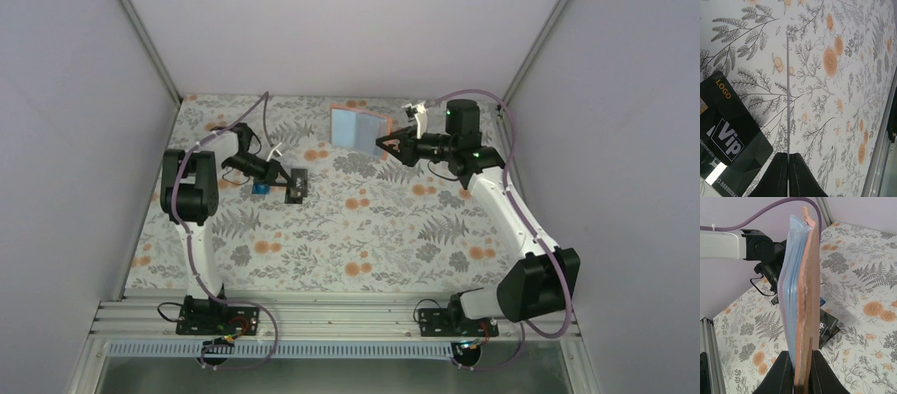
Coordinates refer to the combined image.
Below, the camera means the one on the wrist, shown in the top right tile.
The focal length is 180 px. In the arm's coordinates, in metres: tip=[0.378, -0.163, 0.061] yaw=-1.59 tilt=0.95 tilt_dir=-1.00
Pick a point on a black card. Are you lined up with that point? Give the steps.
Black card: at (708, 137)
Going straight down, the gripper lands at: (733, 146)
Error right in the image ≈ -0.019 m
Error up in the image ≈ 0.010 m
Image right, in the arm's axes = (cos(yaw), sin(yaw)) = (cos(-1.59), sin(-1.59)) = (-0.019, -1.000)
Image up, in the arm's axes = (-sin(yaw), cos(yaw)) = (1.000, -0.019)
Move = error right × image right + error up × image up = -0.019 × (-0.019, -1.000) + 0.010 × (1.000, -0.019) = (0.010, 0.019) m
Goal = tip + move = (0.378, -0.163) + (0.010, 0.019) = (0.388, -0.144) m
Length of the move = √(0.010² + 0.019²) = 0.021 m
Lined up (within 0.02 m)? 0.021 ≥ 0.02, so no
